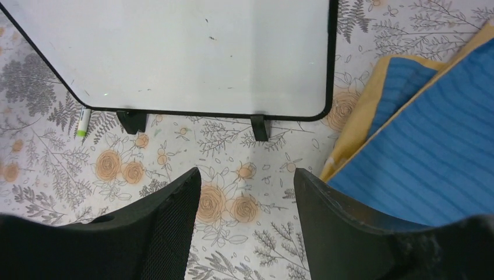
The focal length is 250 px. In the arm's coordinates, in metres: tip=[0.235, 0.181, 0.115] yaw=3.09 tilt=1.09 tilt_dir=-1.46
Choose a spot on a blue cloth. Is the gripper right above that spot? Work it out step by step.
Blue cloth: pixel (419, 173)
Where the gripper would land: (281, 181)
Offset right in the picture ~ 0.116 m
Offset up in the picture ~ 0.003 m
Picture right, in the arm's axes = (cos(yaw), sin(yaw)) = (cos(3.09), sin(3.09)) = (-0.999, 0.052)
Picture up, in the arm's axes = (-sin(yaw), cos(yaw)) = (-0.052, -0.999)
Move = offset right * picture right + offset up * picture up = 0.116 * (-0.999, 0.052) + 0.003 * (-0.052, -0.999) = (-0.116, 0.003) m
New position = tip + move = (0.235, 0.181) + (-0.116, 0.003) = (0.119, 0.184) m
Length of the move = sqrt((-0.116)**2 + 0.003**2) = 0.116 m
Lined up (within 0.02 m)? 0.116 >= 0.02, so no
